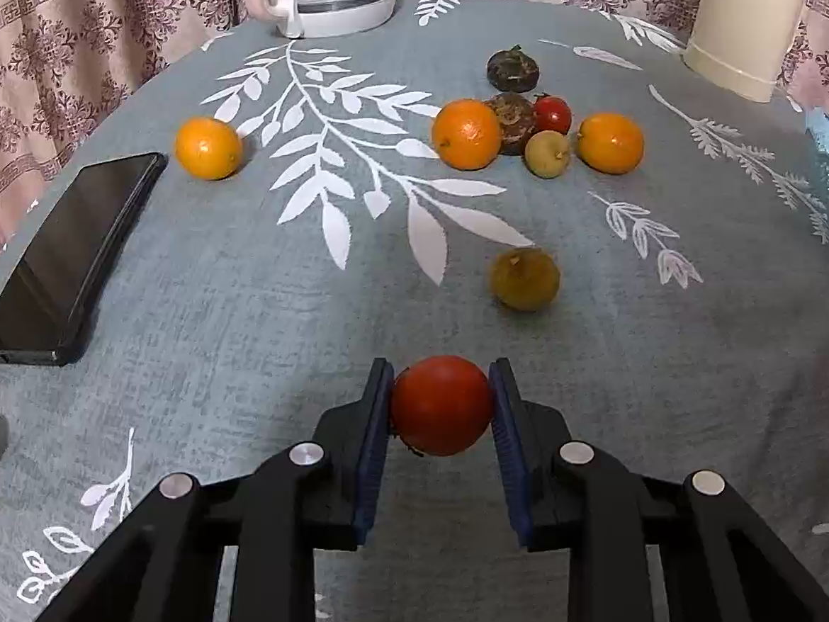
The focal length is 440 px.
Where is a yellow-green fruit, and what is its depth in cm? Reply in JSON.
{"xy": [523, 278], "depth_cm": 16.6}
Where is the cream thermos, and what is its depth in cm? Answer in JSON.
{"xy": [749, 1], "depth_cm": 31.7}
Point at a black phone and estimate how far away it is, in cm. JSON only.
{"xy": [74, 260], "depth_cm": 16.9}
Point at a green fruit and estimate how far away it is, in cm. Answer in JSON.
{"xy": [547, 154], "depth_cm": 23.1}
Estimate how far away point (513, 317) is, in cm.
17.3
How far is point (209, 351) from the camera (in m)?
0.152
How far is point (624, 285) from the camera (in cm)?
18.7
